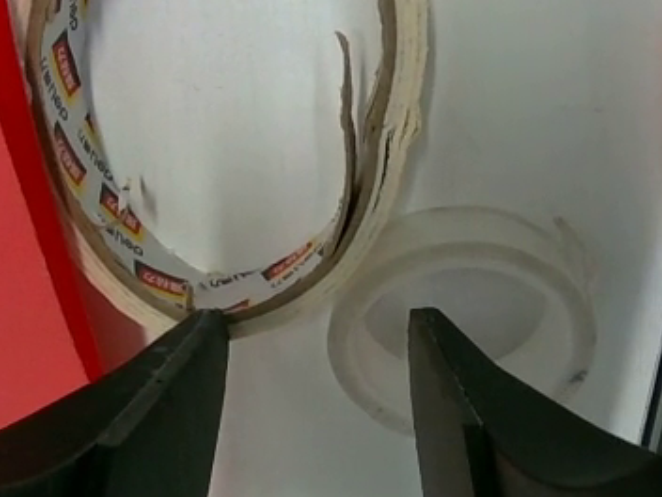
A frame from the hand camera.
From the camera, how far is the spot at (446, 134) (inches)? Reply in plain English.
Along the camera's viewing axis, the spot at (446, 134) is 5.9 inches out.
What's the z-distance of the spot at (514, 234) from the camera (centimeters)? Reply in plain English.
The distance from the camera to the spot at (514, 234) is 15.6 centimeters.
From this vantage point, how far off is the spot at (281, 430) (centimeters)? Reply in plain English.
Along the camera's viewing axis, the spot at (281, 430) is 18.2 centimeters out.
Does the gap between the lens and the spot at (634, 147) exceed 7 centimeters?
Yes
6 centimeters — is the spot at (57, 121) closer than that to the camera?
No
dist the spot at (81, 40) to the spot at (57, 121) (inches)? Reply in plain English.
The direct distance between the spot at (81, 40) and the spot at (57, 121) works out to 0.7 inches.
